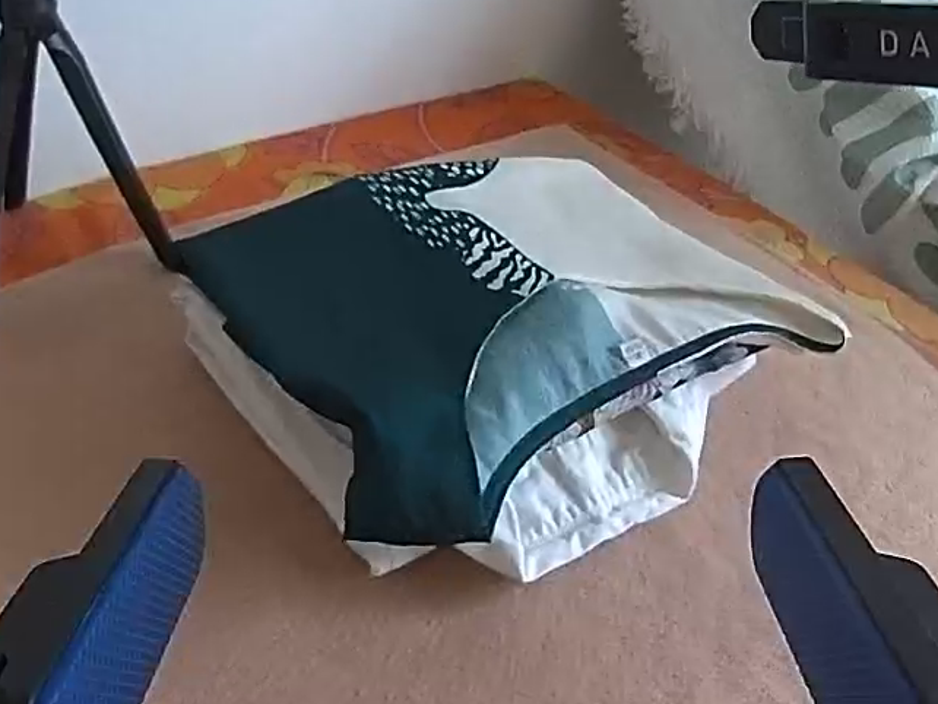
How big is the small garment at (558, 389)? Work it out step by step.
True size ≈ 20.2 cm
Endpoints: (376, 174), (662, 512)
Apparent size = √((662 − 376)² + (512 − 174)²) = 443 px
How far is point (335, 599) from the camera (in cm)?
30.0
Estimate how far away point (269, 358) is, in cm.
34.1
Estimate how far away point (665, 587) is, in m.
0.323
